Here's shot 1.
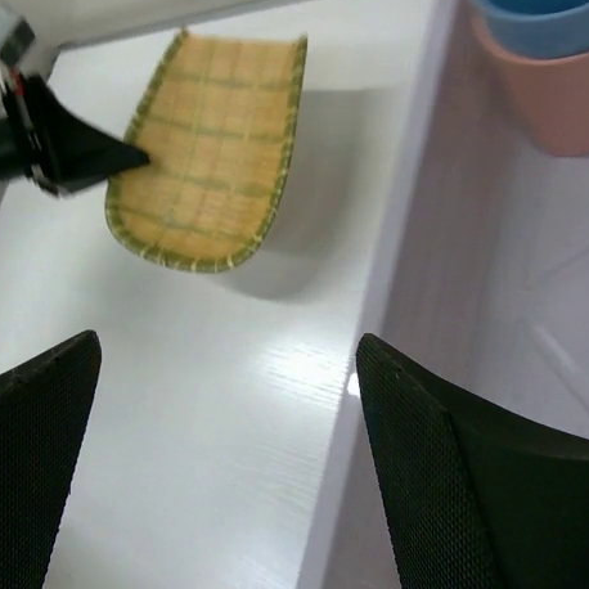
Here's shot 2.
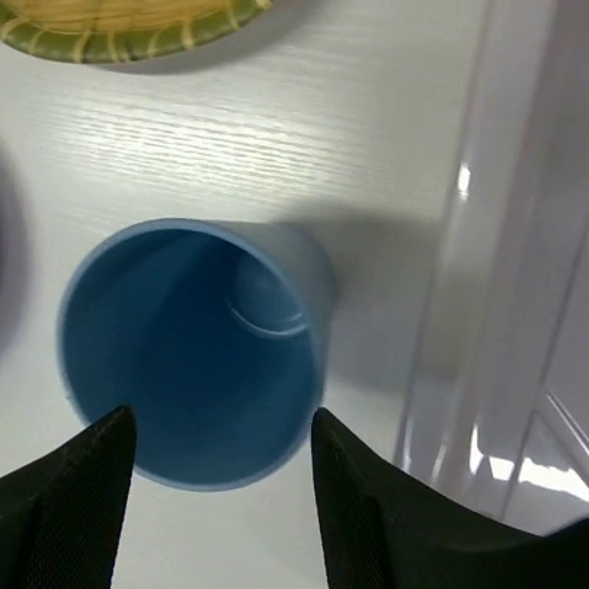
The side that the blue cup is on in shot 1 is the right.
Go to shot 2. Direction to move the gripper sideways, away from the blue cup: right.
